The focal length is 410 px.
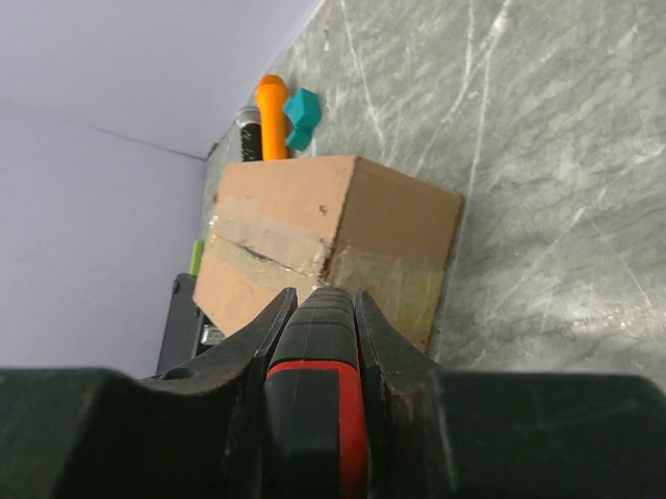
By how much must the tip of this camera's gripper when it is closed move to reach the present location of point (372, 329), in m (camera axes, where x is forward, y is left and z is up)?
(-0.045, -0.013, -0.002)

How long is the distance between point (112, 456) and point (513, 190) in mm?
279

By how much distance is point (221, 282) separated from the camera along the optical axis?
1.323ft

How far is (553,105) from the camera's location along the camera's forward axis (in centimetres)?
26.1

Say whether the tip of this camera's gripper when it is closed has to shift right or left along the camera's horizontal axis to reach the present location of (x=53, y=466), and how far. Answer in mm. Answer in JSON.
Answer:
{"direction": "left", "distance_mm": 16}

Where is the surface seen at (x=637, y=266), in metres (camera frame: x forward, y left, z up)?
(0.205, -0.151, -0.010)

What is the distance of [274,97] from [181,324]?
15.02 inches

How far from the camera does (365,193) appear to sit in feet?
0.834

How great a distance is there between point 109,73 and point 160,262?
0.376 metres

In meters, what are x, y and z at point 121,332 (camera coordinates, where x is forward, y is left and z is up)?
(0.784, 0.424, -0.164)

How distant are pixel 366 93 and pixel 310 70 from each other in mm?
172

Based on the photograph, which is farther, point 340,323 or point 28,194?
point 28,194

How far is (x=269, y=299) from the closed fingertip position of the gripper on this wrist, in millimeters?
165

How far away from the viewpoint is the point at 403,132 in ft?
1.251

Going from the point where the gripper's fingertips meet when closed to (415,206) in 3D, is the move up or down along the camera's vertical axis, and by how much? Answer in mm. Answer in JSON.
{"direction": "up", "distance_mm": 46}

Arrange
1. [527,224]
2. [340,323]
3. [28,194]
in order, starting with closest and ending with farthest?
[340,323]
[527,224]
[28,194]

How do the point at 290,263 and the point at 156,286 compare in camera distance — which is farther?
the point at 156,286

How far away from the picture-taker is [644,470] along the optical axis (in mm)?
29

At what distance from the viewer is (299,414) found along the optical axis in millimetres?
63

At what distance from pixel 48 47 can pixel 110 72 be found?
94 millimetres

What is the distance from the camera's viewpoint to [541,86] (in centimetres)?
27.0

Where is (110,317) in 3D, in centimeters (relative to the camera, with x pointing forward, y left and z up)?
(78.1, 44.3, -13.5)

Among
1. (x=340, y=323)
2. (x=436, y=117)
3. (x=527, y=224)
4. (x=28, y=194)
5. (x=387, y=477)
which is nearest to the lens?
(x=387, y=477)

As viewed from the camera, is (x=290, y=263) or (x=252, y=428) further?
(x=290, y=263)

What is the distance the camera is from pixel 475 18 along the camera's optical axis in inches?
13.10

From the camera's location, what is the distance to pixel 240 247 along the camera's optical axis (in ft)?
1.230

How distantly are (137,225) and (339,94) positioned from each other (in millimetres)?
586
